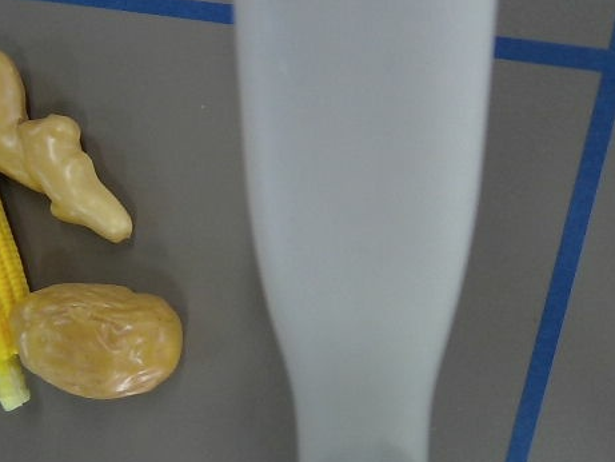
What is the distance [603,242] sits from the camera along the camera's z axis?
293mm

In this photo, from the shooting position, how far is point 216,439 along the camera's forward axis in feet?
1.182

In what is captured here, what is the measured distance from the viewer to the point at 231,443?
0.358 m

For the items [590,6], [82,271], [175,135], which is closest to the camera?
[590,6]

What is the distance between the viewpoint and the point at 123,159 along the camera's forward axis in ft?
1.144

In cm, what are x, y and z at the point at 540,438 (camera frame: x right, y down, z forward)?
(11.8, 10.5, 31.4)

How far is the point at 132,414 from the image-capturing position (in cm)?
37.3

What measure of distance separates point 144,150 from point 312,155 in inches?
8.38

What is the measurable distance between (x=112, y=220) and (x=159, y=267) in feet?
0.125

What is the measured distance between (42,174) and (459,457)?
26.8 cm

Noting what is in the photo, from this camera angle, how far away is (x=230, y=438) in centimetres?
35.8

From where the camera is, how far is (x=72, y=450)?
38.8cm

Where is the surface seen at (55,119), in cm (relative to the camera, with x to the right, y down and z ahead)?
(-13.7, -6.1, 33.4)

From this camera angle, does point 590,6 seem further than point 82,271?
No

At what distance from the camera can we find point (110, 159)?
35.1 cm

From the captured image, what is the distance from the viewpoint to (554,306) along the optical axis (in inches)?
11.91

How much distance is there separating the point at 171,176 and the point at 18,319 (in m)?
0.111

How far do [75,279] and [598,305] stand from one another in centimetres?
28.8

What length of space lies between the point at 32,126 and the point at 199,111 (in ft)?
0.296

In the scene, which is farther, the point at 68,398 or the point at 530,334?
the point at 68,398

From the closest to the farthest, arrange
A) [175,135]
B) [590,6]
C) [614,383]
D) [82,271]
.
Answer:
1. [590,6]
2. [614,383]
3. [175,135]
4. [82,271]

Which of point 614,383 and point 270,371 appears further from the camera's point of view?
point 270,371

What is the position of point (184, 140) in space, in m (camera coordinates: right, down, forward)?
(-0.067, -0.049, 0.337)
